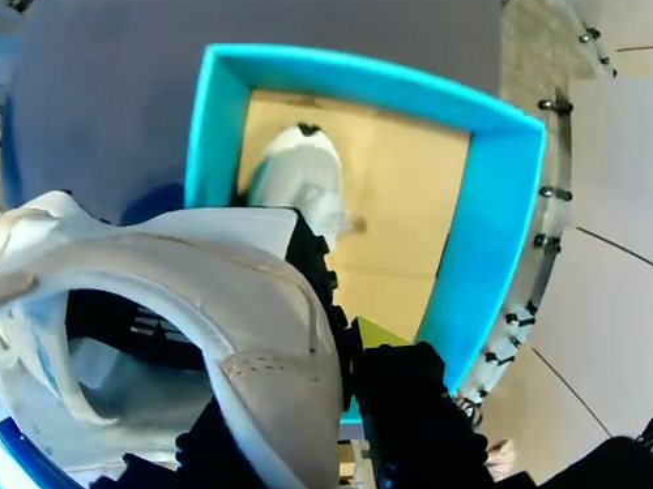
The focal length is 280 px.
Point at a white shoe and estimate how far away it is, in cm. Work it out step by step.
Location: (298, 174)
Opposite edges: (264, 155), (343, 198)
Size in pixels = sqrt((343 - 264)^2 + (198 - 155)^2) = 90 px
Real size ≈ 8.9 cm
Distance from the camera = focal length * real size / size in pixels = 280 * 8.9 / 90 = 27.7 cm
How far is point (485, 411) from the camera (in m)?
1.483
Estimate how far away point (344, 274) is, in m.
0.363
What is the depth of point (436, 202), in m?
0.345
